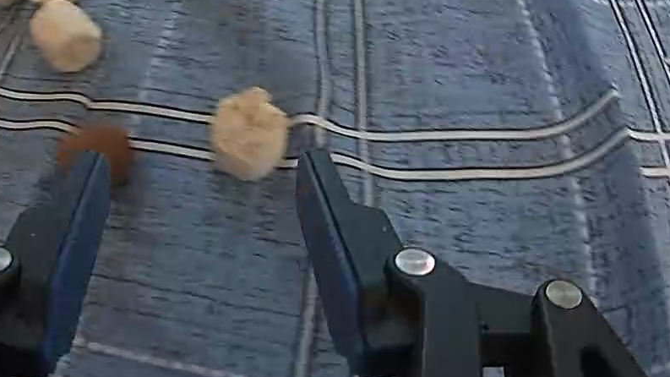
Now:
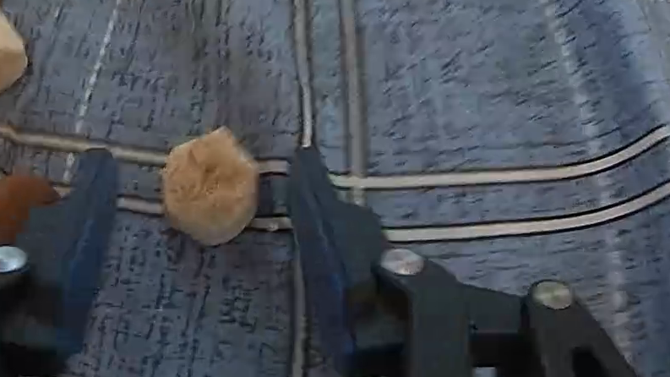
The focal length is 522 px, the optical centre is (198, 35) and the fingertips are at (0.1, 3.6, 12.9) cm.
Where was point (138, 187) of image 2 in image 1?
[189, 139]
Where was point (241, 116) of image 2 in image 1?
[273, 87]
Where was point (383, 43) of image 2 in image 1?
[386, 37]
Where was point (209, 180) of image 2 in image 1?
[249, 124]
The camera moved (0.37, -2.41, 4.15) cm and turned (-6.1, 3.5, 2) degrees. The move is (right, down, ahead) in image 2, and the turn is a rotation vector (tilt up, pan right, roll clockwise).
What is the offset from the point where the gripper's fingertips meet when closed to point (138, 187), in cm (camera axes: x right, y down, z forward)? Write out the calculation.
In image 1: (189, 139)
Lens distortion: small
Corrected for the turn = (189, 139) rotated by (6.1, -3.5, -2) degrees = (160, 83)
Parallax in y = 83 - 187 = -104 px
Pixels from centre = 83 - 35 = 48 px
Depth = (focal length · move down - pixels from centre · move ahead) / parallax = (522 · (-2.41) - 48 · 4.15) / (-104) = (-1258.02 - 199.2) / (-104) = -1457.22 / (-104) = 14.0 cm
Right of the camera ≈ -1.7 cm
Down from the camera ≈ 4.2 cm
Offset = (right, down, depth) - fingertips = (-1.7, 4.2, 14.0) - (0.1, 3.6, 12.9) = (-1.8, 0.6, 1.1) cm
Between the fingers? maybe
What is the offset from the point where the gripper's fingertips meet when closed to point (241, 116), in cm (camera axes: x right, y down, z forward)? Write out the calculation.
In image 1: (273, 87)
Lens distortion: small
Corrected for the turn = (273, 87) rotated by (6.1, -3.5, -2) degrees = (241, 29)
Parallax in y = 29 - 116 = -87 px
Pixels from centre = 29 - 35 = -6 px
Depth = (focal length · move down - pixels from centre · move ahead) / parallax = (522 · (-2.41) - (-6) · 4.15) / (-87) = (-1258.02 - (-24.9)) / (-87) = -1233.12 / (-87) = 14.2 cm
Right of the camera = (x - centre x) · depth / focal length = (241 - 198) · 14.2 / 522 = 1.2 cm
Down from the camera = (y - centre y) · depth / focal length = (116 - 35) · 14.2 / 522 = 2.2 cm
Offset = (right, down, depth) - fingertips = (1.2, 2.2, 14.2) - (0.1, 3.6, 12.9) = (1.1, -1.4, 1.3) cm
Between the fingers? no
